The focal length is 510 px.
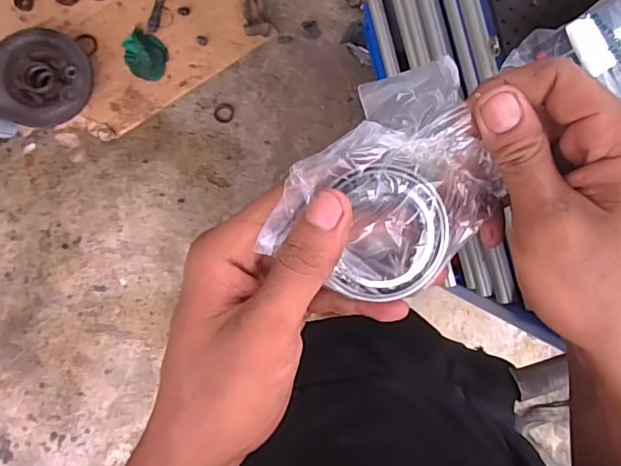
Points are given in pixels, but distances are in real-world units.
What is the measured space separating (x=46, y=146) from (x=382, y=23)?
0.98m

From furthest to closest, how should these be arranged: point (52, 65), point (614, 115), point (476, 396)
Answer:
point (52, 65) → point (476, 396) → point (614, 115)

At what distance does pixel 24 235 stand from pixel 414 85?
4.728 ft

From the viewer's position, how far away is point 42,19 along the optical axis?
1.41 meters

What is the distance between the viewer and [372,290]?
23.0 cm

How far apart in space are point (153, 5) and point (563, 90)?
1412 mm

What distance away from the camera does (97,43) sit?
140.1 cm

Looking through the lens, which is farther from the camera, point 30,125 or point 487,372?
point 30,125

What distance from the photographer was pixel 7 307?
1.43m

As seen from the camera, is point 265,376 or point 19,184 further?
point 19,184

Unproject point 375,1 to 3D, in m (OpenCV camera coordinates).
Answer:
(0.122, -0.427, 0.891)

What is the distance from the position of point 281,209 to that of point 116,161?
129.1 centimetres

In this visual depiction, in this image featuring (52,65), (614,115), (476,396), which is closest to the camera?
(614,115)

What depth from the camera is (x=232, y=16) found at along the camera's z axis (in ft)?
4.54

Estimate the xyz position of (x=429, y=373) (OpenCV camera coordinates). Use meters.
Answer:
(0.112, 0.128, 0.467)

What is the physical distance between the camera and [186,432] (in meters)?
0.22

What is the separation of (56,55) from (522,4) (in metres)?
1.23

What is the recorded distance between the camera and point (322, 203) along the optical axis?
0.695ft

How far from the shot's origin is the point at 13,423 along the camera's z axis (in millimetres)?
1440

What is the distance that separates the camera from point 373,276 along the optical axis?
0.747ft

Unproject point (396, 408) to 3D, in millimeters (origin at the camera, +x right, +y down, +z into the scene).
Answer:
(69, 136, 402)

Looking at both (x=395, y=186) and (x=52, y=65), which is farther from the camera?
(x=52, y=65)

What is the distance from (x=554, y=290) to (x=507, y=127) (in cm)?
7.2
